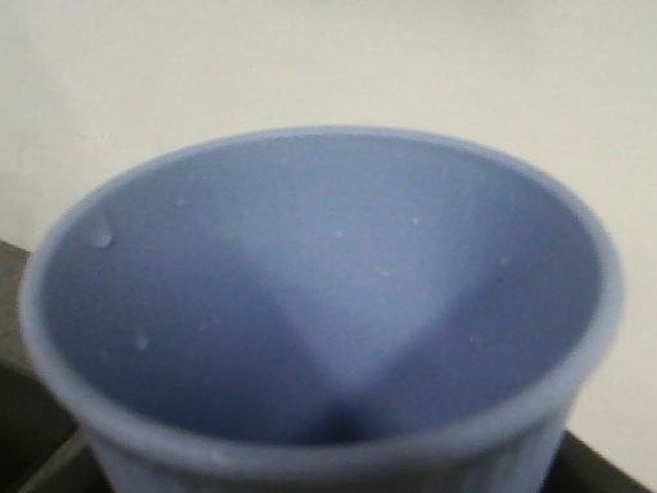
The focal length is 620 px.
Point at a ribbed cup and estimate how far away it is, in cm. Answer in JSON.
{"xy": [327, 383], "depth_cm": 14.6}
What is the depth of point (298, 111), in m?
0.355
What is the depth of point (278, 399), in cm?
14.5
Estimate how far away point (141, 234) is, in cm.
10.8
